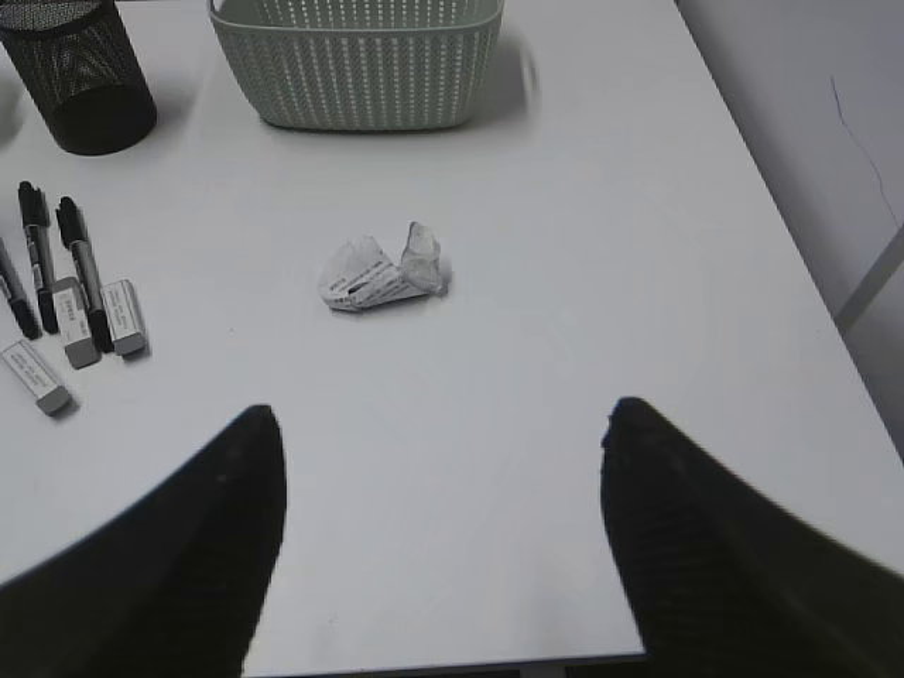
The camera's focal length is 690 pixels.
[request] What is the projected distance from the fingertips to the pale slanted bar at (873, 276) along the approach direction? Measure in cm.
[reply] Approximately 30.5 cm.
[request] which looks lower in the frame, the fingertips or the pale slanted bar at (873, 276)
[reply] The fingertips.
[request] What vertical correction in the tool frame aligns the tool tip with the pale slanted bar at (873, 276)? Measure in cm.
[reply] Down by 8.8 cm.
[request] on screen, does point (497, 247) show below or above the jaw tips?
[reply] Above.
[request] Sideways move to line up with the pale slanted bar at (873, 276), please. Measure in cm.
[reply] Right by 27.4 cm.
